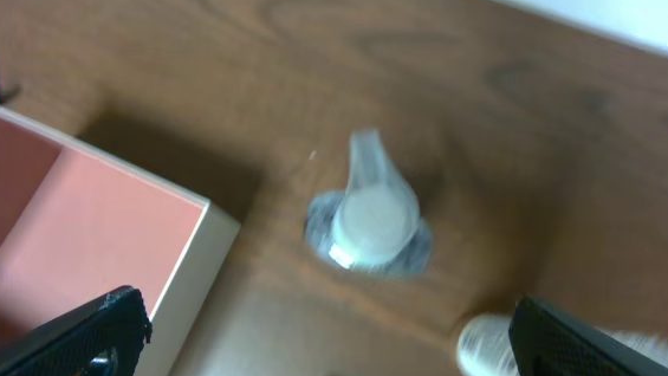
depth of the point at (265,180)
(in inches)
Around 13.6 inches.
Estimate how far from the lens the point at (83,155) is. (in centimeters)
Around 35.2 centimeters.
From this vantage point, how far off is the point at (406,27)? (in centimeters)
Around 38.7 centimeters.
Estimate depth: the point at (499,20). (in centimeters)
Around 38.9 centimeters.
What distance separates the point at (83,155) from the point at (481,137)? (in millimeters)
Around 373 millimeters.
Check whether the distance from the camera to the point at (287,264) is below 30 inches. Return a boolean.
True
